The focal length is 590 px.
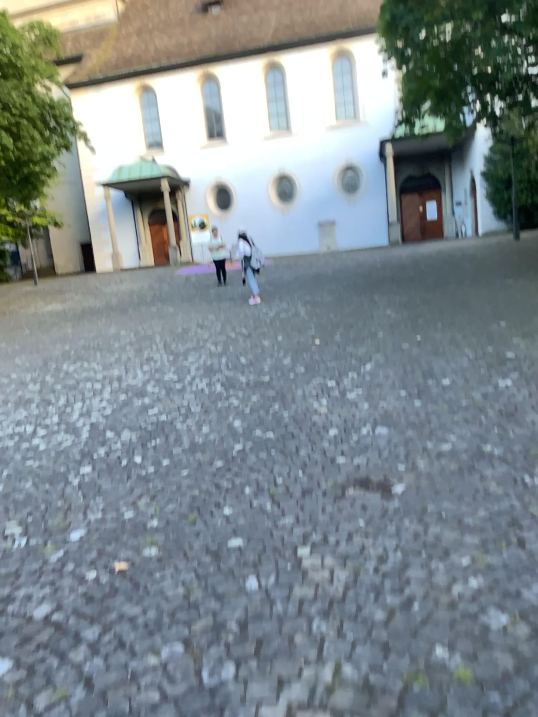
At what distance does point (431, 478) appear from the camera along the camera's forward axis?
345 centimetres

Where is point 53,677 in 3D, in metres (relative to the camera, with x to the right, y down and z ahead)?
(-0.74, 1.13, 2.04)

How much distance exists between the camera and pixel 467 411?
14.8 feet

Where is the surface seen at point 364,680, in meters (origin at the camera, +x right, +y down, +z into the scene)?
(0.30, 1.03, 1.85)

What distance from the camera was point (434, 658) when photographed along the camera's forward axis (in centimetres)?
192

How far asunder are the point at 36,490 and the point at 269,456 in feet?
5.28

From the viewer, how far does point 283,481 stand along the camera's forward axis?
12.0 feet

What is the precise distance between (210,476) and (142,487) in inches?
17.3

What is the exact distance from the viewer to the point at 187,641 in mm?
2158

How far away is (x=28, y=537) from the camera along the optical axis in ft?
10.7

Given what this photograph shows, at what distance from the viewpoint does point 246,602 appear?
2.38 m

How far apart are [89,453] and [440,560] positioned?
3.03 m

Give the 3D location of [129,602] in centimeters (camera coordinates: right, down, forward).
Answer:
(-58, 105, 246)

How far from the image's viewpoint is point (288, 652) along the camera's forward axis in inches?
80.1

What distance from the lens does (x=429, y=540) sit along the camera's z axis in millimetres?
2730

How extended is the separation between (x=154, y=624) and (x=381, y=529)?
1184 mm
